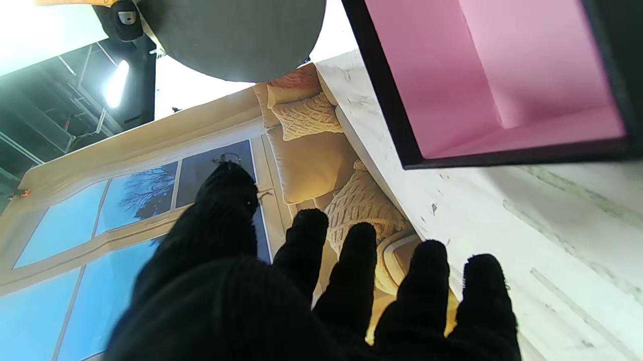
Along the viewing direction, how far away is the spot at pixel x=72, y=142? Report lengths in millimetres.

Looks like 3210 millimetres.

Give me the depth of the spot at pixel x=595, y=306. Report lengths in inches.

Roughly 6.6 inches.

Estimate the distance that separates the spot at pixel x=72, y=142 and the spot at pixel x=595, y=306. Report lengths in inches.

roughly 172.7 inches

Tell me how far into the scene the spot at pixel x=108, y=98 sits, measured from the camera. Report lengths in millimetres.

It's 3839 millimetres away.

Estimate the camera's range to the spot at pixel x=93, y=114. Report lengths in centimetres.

363.2 centimetres from the camera.

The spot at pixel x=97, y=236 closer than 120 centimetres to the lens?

yes

